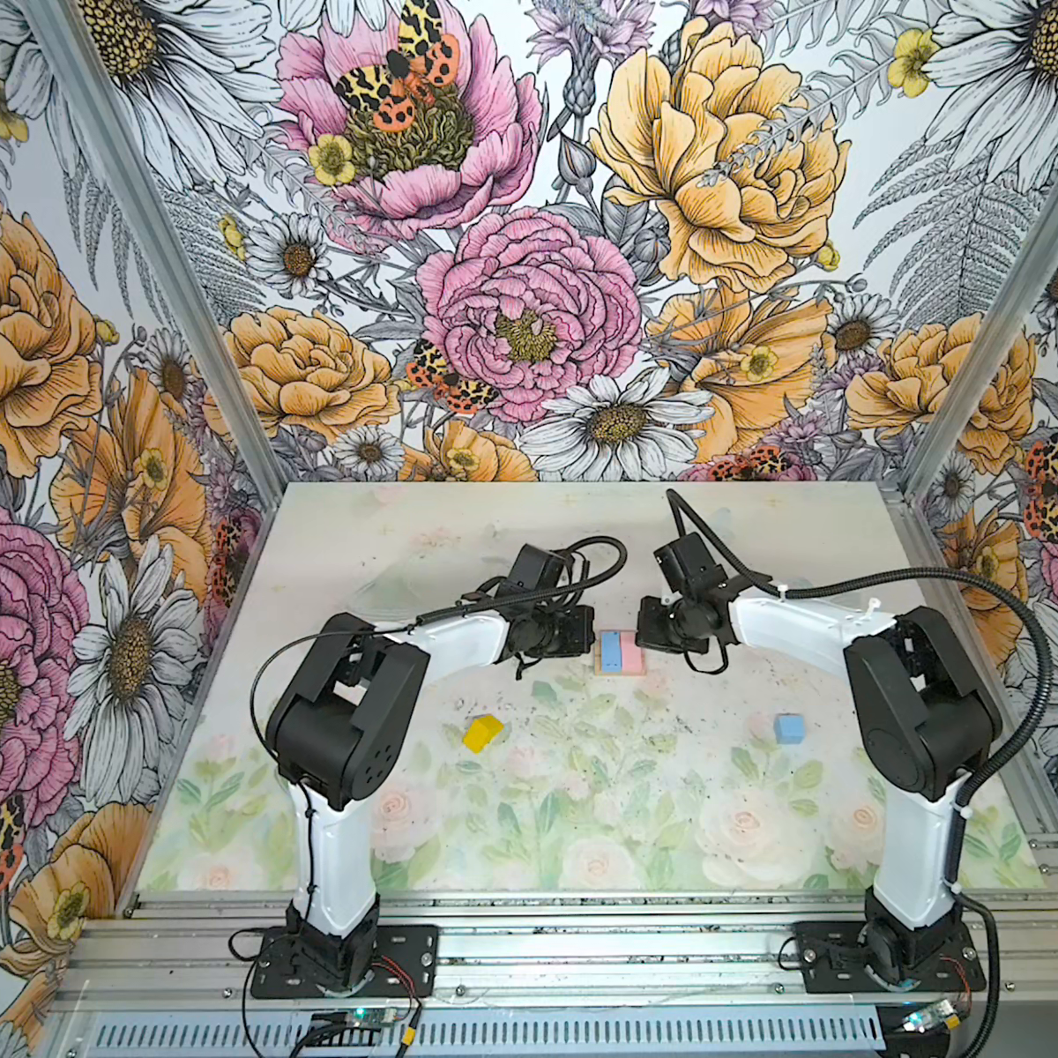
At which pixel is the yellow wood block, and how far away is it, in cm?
(486, 728), 91.9 cm
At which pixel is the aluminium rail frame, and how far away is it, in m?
(567, 949), 0.775 m
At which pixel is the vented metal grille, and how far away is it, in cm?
(101, 1033), 71.0 cm
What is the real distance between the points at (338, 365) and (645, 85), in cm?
59.4
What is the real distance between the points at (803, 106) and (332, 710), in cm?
86.1
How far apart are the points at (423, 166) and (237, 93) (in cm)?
22.0
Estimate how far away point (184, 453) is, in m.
0.98
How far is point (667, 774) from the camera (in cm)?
89.6
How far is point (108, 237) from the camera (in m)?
0.82
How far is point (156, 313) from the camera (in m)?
0.91
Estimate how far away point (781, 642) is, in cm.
66.8
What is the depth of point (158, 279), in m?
0.91
